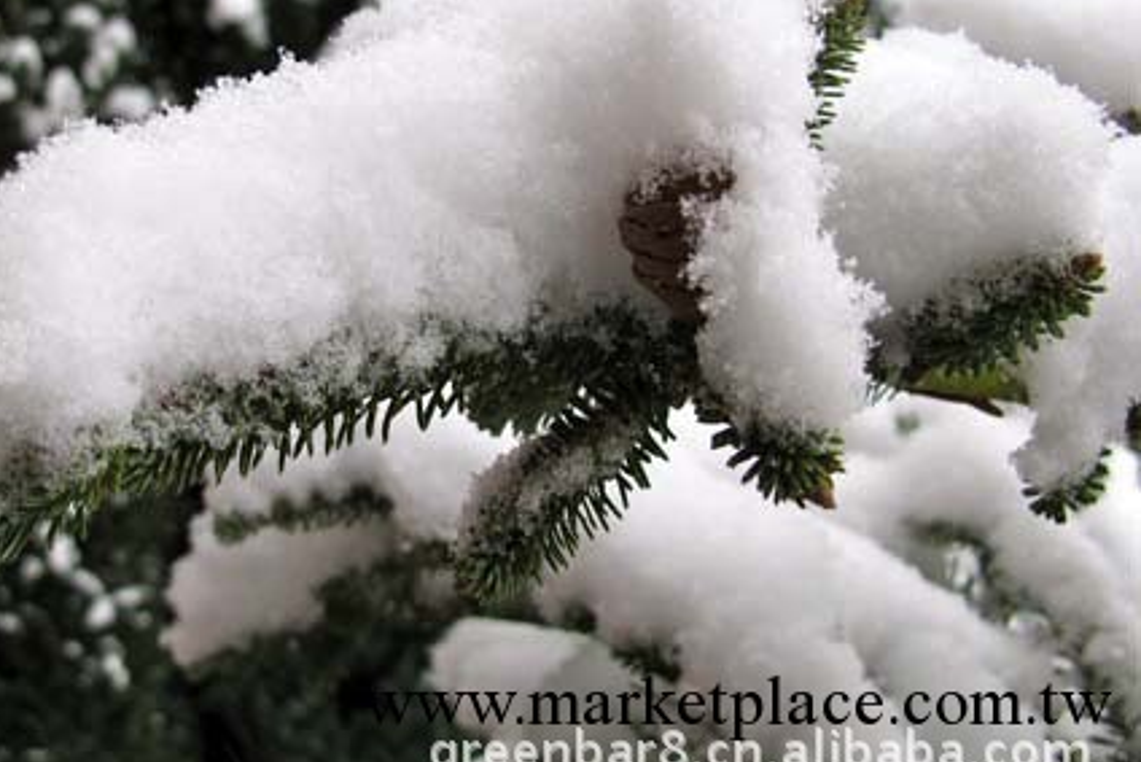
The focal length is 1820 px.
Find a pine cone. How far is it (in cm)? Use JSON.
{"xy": [668, 232], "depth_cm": 53.1}
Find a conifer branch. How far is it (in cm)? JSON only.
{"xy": [291, 424], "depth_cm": 54.2}
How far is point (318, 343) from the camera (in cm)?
52.4
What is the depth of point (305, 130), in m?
0.552
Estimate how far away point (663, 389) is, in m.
0.569
